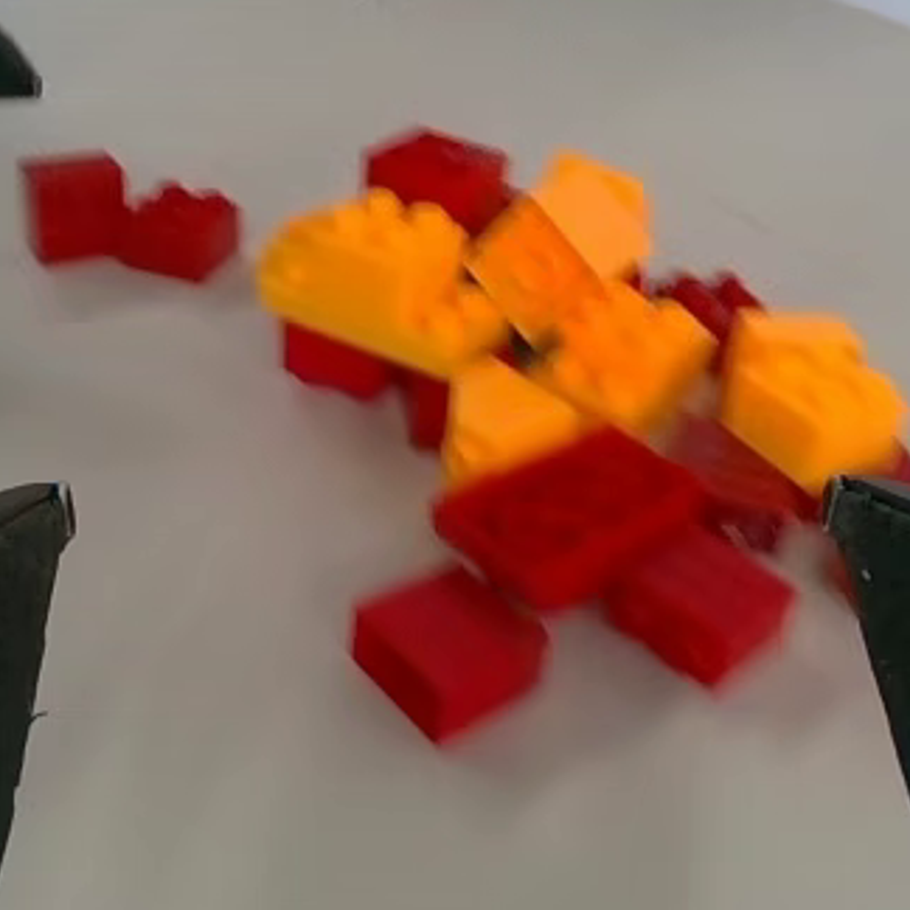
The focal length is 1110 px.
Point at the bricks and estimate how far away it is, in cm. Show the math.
Location: (588, 386)
Edge pixels: (570, 319), (688, 395)
Size in pixels = √((688 - 570)² + (395 - 319)²) = 140 px
Physical size ≈ 3.9 cm
Distance from the camera = focal length × physical size / size in pixels = 1110 × 3.9 / 140 = 30.9 cm
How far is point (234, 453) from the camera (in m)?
0.291
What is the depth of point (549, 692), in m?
0.231
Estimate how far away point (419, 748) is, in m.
0.216
